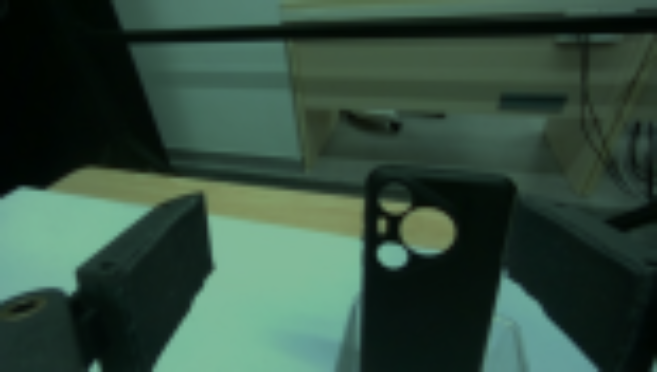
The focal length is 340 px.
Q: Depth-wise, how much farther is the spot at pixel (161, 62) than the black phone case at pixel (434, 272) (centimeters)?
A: 134.7
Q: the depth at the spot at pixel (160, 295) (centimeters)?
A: 6.9
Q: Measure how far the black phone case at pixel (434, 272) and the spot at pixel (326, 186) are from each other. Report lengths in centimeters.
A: 136.4
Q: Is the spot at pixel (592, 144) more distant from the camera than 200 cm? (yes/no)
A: No.
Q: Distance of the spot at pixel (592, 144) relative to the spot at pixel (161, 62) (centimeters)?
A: 181.0
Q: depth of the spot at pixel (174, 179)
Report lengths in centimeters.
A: 54.2
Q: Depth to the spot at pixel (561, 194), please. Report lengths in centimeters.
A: 137.1
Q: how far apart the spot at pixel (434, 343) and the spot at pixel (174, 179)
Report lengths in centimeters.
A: 47.1
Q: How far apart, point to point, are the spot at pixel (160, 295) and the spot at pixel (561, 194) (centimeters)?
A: 163.8
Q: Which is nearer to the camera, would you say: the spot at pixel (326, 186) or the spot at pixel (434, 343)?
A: spot at pixel (434, 343)
